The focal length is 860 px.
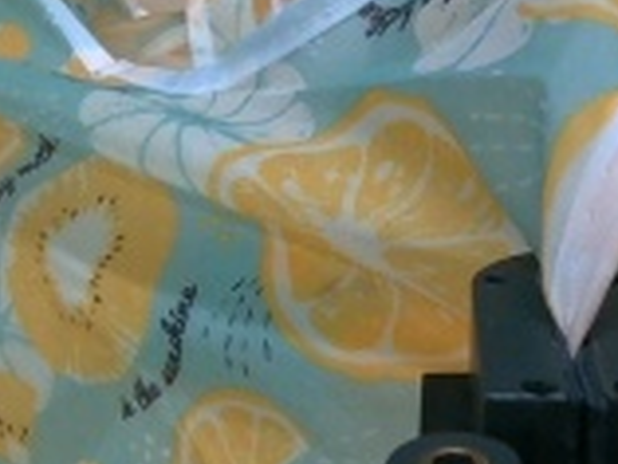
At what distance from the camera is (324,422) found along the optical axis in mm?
172

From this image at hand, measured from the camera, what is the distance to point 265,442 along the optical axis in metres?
0.180

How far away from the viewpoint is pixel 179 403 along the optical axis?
19.2 centimetres

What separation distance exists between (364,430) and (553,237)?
82mm

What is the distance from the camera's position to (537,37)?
0.129 m

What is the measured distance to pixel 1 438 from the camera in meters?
0.222

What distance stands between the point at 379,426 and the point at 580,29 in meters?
0.085

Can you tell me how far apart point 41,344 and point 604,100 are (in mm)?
156

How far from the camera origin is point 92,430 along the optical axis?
20.6cm

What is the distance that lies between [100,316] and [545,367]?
0.468 feet

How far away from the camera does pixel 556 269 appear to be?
9.3 cm

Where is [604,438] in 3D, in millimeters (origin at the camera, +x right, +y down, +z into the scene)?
(27, 19, 74)

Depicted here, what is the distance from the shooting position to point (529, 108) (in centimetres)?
12.7

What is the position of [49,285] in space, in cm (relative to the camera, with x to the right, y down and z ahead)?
(-5.9, 1.3, 21.5)

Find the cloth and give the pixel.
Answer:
(131, 230)
